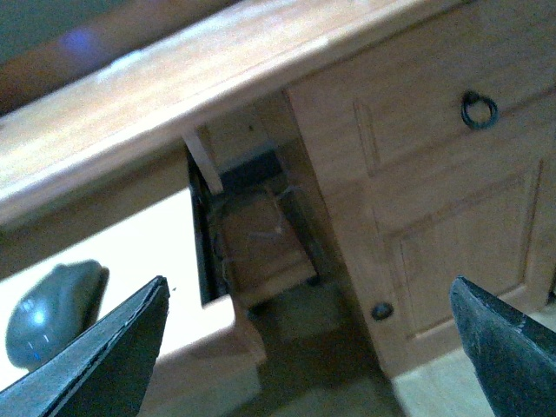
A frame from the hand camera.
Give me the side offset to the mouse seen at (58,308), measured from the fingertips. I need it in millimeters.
161 mm to the left
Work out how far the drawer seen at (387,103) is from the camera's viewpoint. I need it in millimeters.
366 mm
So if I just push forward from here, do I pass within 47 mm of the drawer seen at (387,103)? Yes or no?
no
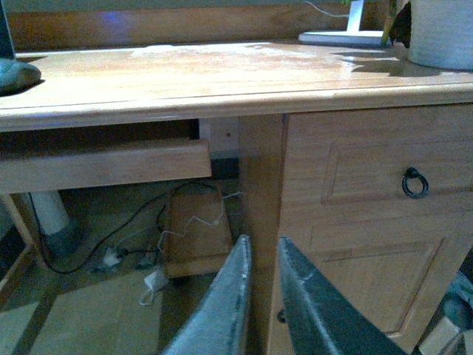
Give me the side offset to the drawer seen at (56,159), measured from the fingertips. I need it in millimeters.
225 mm to the left
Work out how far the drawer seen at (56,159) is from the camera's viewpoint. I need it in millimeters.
350 mm
